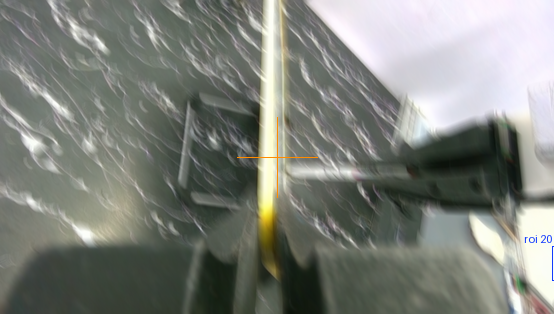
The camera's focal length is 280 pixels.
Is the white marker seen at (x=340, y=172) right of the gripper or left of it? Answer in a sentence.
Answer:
It's right for the white marker seen at (x=340, y=172).
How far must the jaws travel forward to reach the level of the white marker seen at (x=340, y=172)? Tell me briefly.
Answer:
0.088 meters more.
